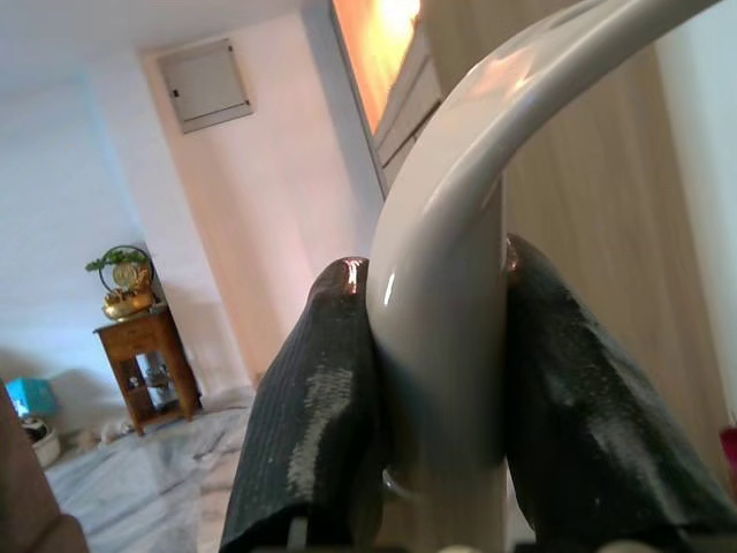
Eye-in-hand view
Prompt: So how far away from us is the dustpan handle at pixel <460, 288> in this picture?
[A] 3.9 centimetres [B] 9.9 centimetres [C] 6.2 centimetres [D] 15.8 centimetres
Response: [C] 6.2 centimetres

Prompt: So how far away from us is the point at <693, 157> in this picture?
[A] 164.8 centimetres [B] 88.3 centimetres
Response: [B] 88.3 centimetres

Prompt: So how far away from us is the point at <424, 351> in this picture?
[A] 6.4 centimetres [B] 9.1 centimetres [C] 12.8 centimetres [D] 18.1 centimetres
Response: [A] 6.4 centimetres

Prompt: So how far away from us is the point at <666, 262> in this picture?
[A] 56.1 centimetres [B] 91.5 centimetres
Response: [B] 91.5 centimetres

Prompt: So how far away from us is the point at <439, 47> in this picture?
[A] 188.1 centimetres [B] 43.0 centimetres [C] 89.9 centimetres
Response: [C] 89.9 centimetres

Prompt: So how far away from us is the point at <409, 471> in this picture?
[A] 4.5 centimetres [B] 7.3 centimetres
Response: [B] 7.3 centimetres

